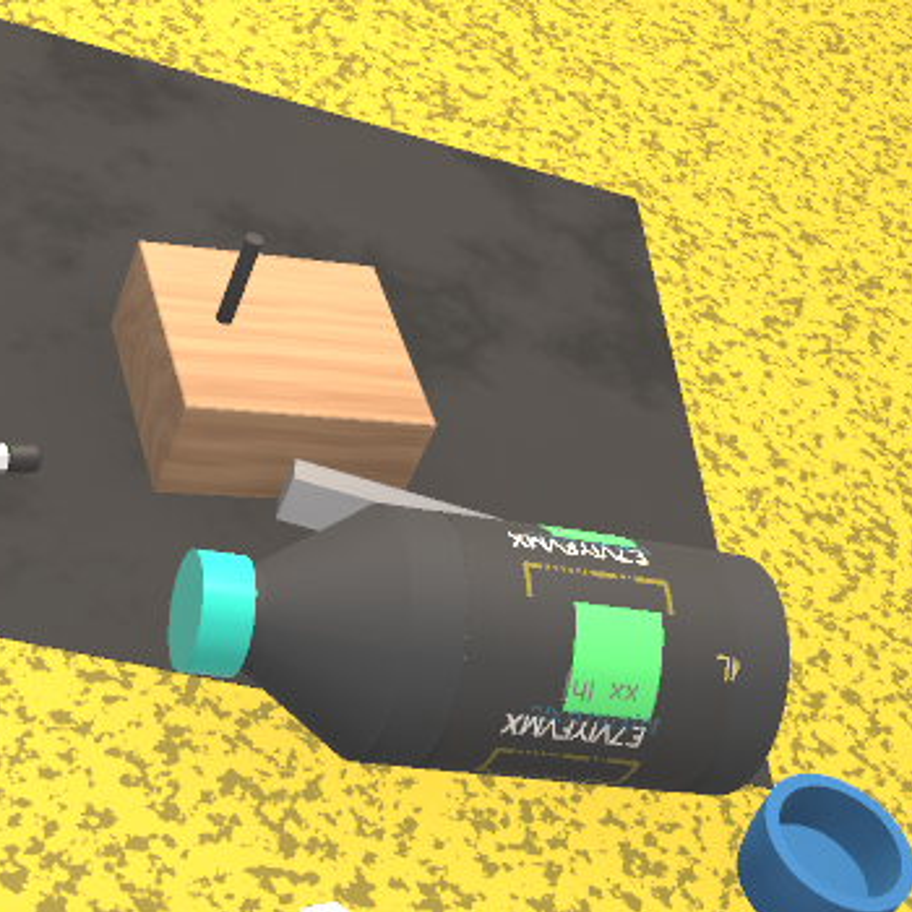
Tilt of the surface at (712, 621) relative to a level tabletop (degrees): 20
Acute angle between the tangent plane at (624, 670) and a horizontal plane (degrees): 47
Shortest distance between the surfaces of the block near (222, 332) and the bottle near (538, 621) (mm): 46
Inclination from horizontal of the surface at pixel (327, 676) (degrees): 77
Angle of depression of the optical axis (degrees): 38
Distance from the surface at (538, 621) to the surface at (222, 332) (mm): 141
